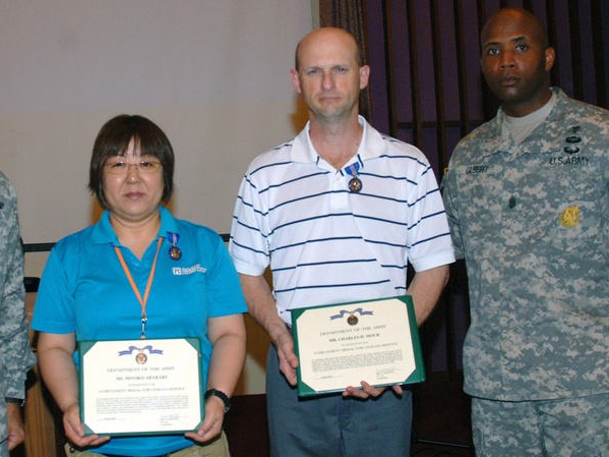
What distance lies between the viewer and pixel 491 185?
237 centimetres

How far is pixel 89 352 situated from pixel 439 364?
3.96 m

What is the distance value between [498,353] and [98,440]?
121 cm

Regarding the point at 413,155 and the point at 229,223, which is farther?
the point at 229,223

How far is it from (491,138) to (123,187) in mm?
1210

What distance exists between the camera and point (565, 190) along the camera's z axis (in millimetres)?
2285

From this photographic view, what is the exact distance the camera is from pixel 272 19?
15.9 feet

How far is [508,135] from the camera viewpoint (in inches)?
94.6

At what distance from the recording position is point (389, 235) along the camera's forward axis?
2104 mm

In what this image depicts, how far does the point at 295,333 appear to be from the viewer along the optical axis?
197 cm

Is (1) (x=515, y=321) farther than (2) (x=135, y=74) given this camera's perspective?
No

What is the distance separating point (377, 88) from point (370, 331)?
3496mm

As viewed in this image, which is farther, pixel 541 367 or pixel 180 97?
pixel 180 97

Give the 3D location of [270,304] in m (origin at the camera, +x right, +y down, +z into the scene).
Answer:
(-0.10, 0.22, 2.14)

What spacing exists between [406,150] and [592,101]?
3.67 meters

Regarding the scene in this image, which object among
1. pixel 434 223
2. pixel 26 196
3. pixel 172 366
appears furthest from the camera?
pixel 26 196

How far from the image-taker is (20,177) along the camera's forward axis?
4646mm

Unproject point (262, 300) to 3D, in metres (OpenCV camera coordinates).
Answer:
(-0.12, 0.21, 2.15)

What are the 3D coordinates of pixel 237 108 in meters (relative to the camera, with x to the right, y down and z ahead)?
(-0.44, -0.77, 4.84)

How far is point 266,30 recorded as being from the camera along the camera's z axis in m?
4.85

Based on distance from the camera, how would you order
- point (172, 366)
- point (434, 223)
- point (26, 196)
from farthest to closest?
point (26, 196), point (434, 223), point (172, 366)

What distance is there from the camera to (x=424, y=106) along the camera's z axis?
533cm

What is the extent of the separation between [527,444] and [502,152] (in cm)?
89
